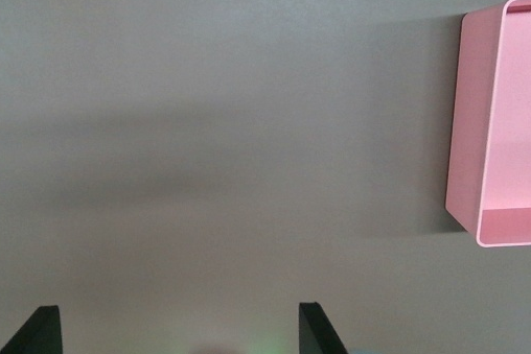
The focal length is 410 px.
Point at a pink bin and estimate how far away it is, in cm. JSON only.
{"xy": [492, 193], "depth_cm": 62.1}
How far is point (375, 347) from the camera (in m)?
0.72
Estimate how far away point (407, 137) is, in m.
0.61
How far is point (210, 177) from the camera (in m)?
0.64
